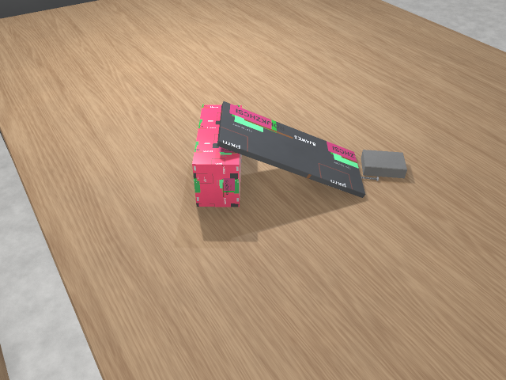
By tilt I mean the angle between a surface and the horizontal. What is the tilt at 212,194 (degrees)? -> 90 deg
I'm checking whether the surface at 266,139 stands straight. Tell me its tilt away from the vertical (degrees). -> 67 deg
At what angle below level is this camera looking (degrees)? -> 42 deg
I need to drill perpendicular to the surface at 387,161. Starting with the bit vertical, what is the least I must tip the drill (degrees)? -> 0 deg
